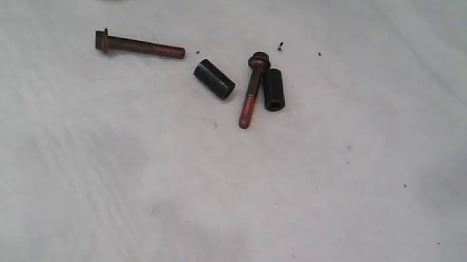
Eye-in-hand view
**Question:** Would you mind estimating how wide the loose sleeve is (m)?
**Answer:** 0.02 m

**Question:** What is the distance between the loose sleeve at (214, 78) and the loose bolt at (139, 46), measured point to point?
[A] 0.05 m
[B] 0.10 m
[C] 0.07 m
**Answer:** C

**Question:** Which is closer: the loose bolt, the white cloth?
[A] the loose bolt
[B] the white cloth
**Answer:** B

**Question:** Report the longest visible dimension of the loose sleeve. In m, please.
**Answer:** 0.04 m

